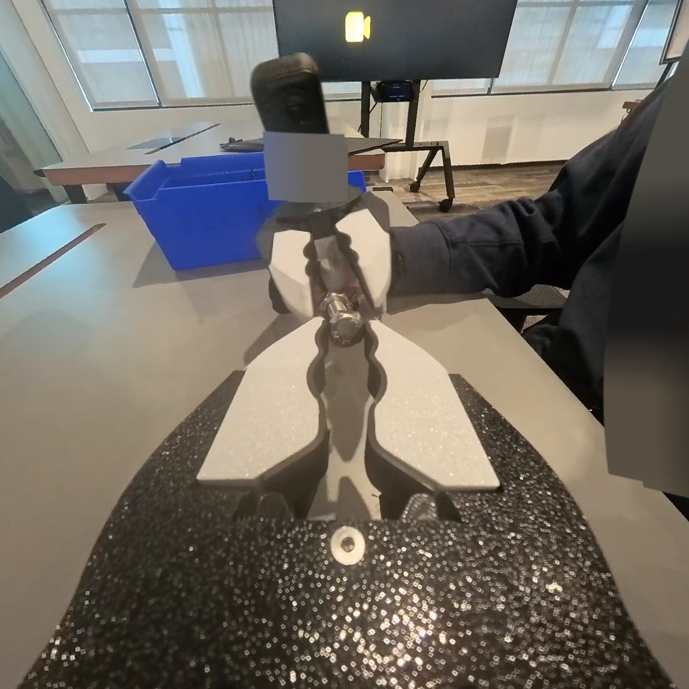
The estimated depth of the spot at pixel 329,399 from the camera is 0.23 meters.
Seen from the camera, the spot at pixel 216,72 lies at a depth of 3.02 meters.
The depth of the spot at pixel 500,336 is 0.28 meters.
